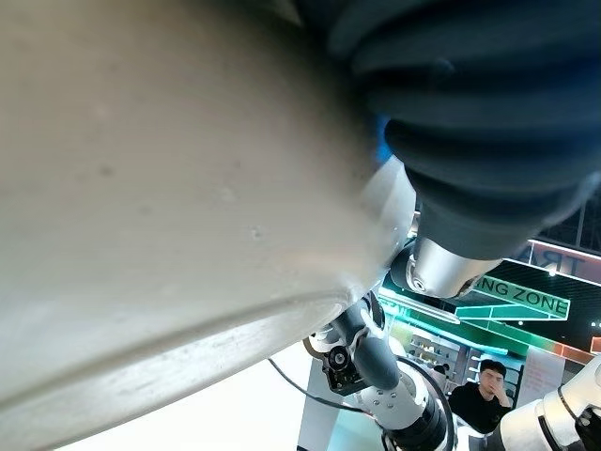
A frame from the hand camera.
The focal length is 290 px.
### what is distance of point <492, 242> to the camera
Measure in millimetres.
Around 74 mm.

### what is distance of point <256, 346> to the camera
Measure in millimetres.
Estimated at 99 mm.

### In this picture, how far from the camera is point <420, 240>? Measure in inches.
Looks like 3.8 in.

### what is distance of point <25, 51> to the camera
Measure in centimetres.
3.5 cm.

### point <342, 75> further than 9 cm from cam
Nope

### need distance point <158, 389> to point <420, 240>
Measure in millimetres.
I'd say 92 mm.

